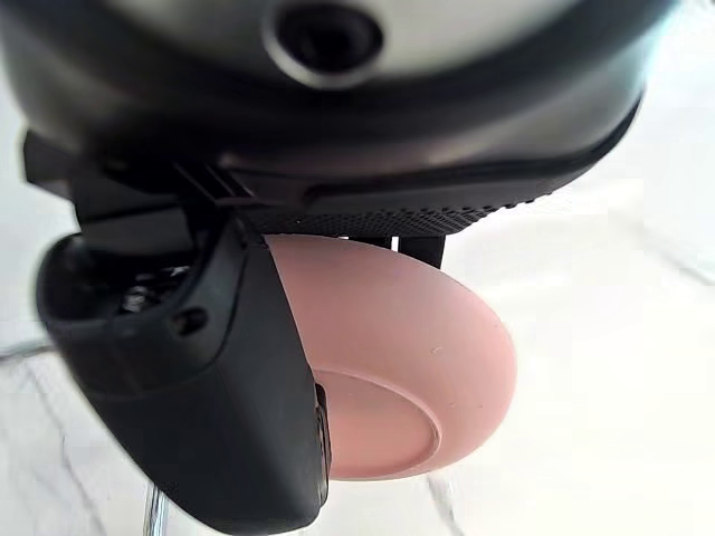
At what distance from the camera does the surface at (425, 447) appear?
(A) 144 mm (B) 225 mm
(A)
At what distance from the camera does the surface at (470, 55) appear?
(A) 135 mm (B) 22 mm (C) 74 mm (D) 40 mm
(D)
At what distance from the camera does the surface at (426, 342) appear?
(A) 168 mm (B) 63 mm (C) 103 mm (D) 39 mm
(C)
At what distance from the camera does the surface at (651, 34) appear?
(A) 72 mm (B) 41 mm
(B)
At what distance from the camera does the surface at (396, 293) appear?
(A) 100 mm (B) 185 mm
(A)
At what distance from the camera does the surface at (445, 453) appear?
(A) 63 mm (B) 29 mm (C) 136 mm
(C)
